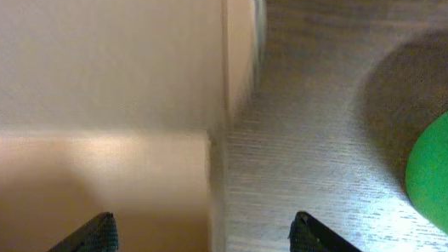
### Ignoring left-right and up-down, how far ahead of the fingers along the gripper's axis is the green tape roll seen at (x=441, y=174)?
0.038 m

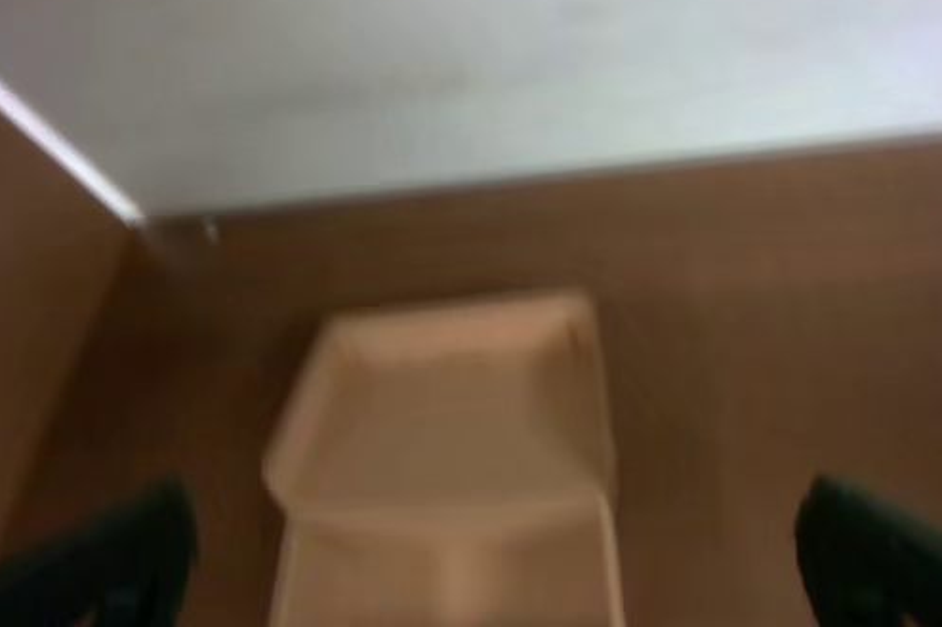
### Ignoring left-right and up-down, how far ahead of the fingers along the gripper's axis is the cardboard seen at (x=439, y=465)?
0.298 m

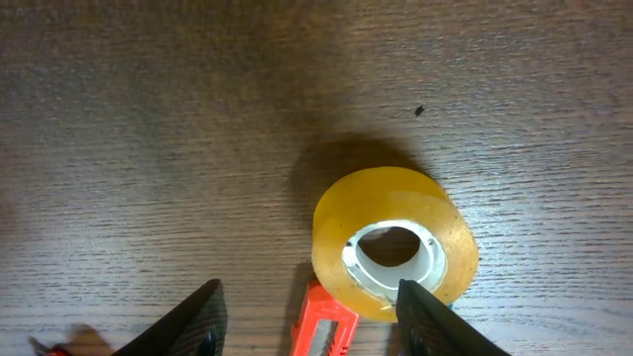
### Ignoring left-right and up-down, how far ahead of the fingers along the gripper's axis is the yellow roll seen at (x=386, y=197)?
0.016 m

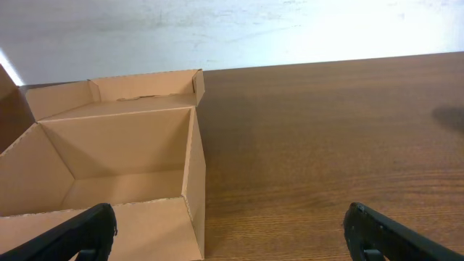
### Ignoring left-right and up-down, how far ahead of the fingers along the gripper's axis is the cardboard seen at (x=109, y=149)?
0.191 m

